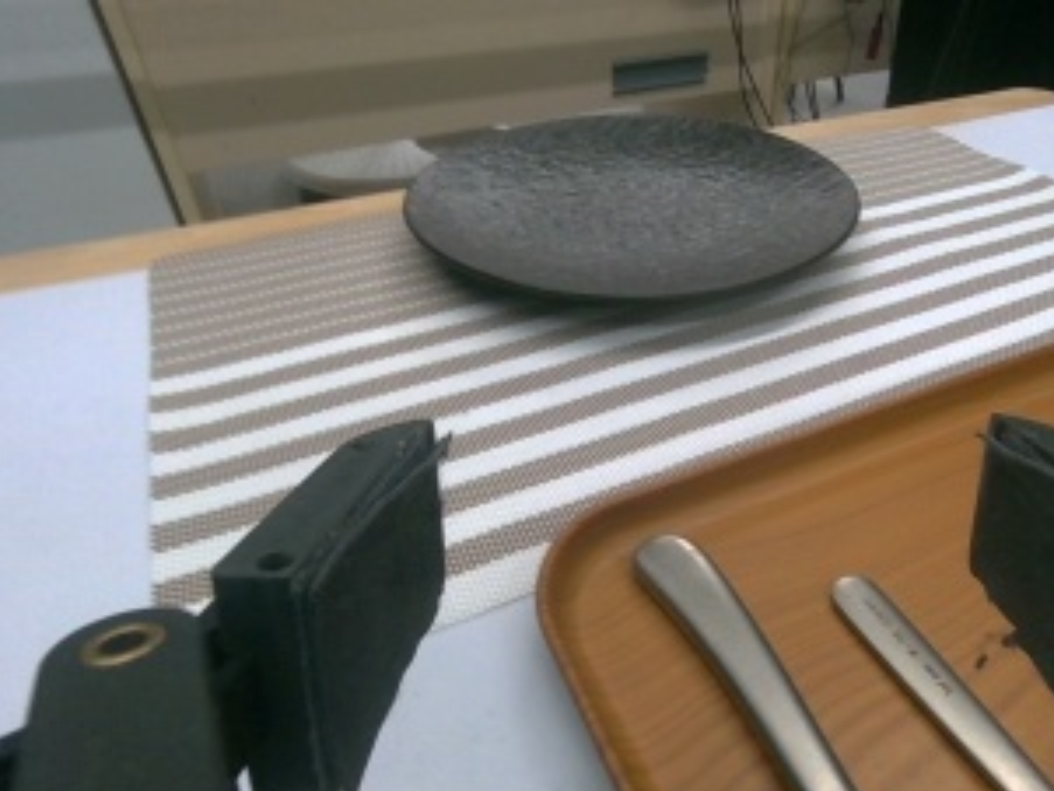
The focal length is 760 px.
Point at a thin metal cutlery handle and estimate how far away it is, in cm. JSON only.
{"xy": [688, 586], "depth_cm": 18.8}
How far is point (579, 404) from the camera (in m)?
0.259
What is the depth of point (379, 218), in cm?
38.1
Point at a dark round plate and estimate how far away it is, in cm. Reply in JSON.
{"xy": [649, 204], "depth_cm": 37.2}
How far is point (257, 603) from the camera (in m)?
0.065
